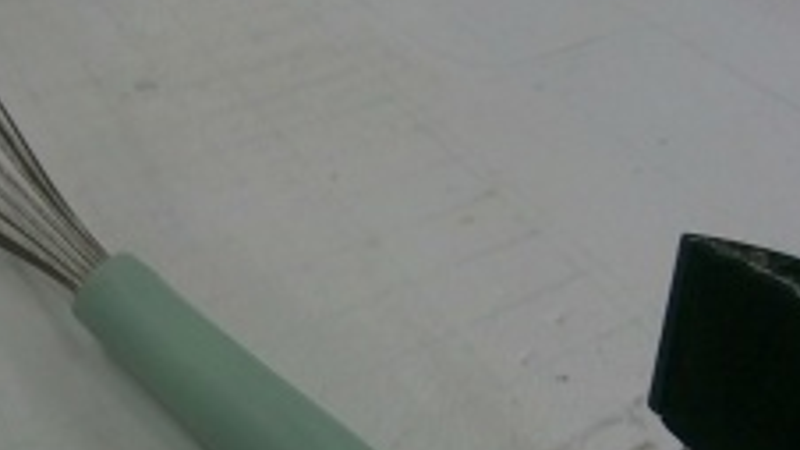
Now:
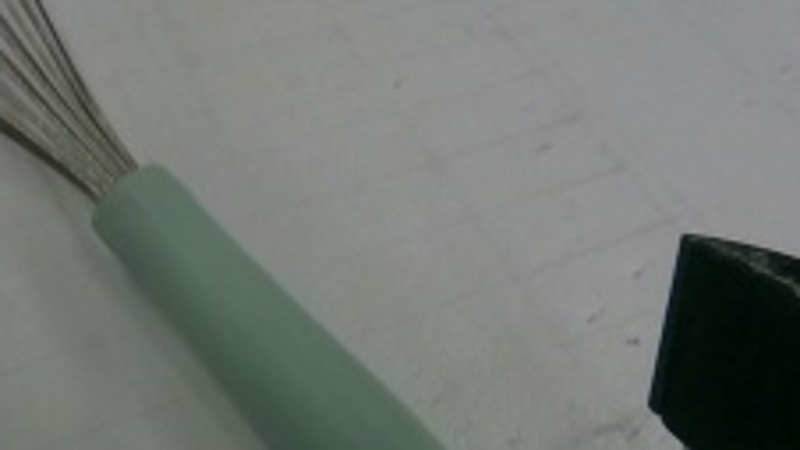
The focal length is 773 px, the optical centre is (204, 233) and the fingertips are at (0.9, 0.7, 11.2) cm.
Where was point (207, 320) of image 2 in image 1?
[181, 383]
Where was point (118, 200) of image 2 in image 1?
[96, 283]
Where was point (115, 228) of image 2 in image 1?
[93, 309]
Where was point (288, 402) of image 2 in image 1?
[259, 446]
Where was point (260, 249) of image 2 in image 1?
[224, 325]
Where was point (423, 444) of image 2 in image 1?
out of view
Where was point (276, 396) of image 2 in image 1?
[248, 443]
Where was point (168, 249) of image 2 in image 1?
[142, 323]
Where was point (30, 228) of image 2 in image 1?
[14, 323]
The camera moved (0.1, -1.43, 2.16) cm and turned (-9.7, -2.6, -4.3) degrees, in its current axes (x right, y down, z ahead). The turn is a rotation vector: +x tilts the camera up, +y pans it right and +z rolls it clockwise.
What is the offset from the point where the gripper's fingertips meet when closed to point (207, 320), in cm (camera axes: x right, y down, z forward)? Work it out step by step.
Same point in image 1: (181, 383)
Lens distortion: small
With the camera's turn undone = (181, 383) rotated by (9.7, 2.6, 4.3) degrees = (210, 250)
Shift in y = 250 - 320 = -70 px
Pixels from centre = 250 - 233 = 17 px
Depth = (focal length × move down - pixels from centre × move ahead) / shift = (773 × (-1.43) - 17 × 2.16) / (-70) = (-1105.39 - 36.72) / (-70) = -1142.11 / (-70) = 16.3 cm
Right of the camera = (x - centre x) × depth / focal length = (207 - 204) × 16.3 / 773 = 0.1 cm
Down from the camera = (y - centre y) × depth / focal length = (320 - 233) × 16.3 / 773 = 1.8 cm
Offset = (right, down, depth) - fingertips = (0.1, 1.8, 16.3) - (0.9, 0.7, 11.2) = (-0.8, 1.1, 5.1) cm
Would the fingertips close on that exact spot? no
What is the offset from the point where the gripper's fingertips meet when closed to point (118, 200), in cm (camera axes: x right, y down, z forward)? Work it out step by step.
Same point in image 1: (96, 283)
Lens distortion: small
With the camera's turn undone = (96, 283) rotated by (9.7, 2.6, 4.3) degrees = (133, 145)
Shift in y = 145 - 200 = -55 px
Pixels from centre = 145 - 233 = -88 px
Depth = (focal length × move down - pixels from centre × move ahead) / shift = (773 × (-1.43) - (-88) × 2.16) / (-55) = (-1105.39 - (-190.08)) / (-55) = -915.31 / (-55) = 16.6 cm
Right of the camera = (x - centre x) × depth / focal length = (118 - 204) × 16.6 / 773 = -1.8 cm
Down from the camera = (y - centre y) × depth / focal length = (200 - 233) × 16.6 / 773 = -0.7 cm
Offset = (right, down, depth) - fingertips = (-1.8, -0.7, 16.6) - (0.9, 0.7, 11.2) = (-2.7, -1.4, 5.4) cm
Would the fingertips close on that exact spot? no
